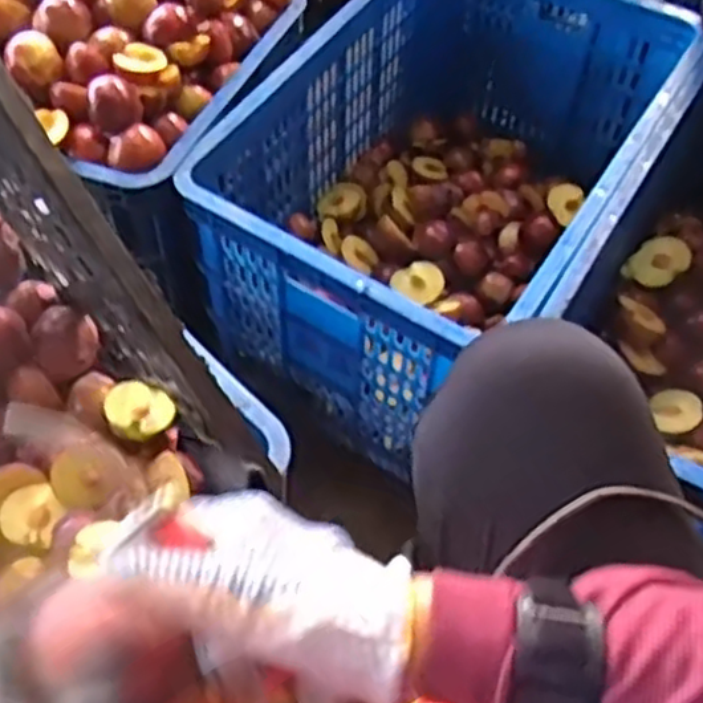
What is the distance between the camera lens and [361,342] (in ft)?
2.853

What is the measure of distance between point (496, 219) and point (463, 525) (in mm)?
638

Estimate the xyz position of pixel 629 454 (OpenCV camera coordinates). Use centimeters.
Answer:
(16.7, 6.2, 53.7)

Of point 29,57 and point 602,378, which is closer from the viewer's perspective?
point 602,378

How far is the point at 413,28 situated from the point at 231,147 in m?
0.407

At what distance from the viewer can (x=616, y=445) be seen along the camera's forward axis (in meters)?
0.538

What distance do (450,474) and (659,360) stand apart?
494 mm

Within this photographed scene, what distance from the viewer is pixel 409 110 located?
1285mm

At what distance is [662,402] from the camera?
904mm

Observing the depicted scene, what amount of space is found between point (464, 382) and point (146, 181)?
1.401 ft

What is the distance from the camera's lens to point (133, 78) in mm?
854

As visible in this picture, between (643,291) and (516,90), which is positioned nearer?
(643,291)

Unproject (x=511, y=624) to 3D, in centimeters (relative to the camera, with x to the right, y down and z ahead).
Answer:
(6.7, 11.4, 37.3)

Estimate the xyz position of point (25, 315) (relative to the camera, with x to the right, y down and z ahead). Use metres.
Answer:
(-0.267, -0.030, 0.709)

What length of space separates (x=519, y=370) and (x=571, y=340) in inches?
1.43

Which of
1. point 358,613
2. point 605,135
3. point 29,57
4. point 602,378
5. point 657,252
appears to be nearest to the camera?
point 358,613

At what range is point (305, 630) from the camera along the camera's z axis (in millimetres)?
373

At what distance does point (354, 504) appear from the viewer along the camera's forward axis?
111.7cm

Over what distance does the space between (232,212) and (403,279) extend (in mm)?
277

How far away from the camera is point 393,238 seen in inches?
42.80

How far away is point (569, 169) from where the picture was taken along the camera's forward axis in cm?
127.2

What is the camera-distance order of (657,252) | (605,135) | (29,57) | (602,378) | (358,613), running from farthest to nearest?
(605,135) → (657,252) → (29,57) → (602,378) → (358,613)

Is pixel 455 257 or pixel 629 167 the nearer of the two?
pixel 629 167
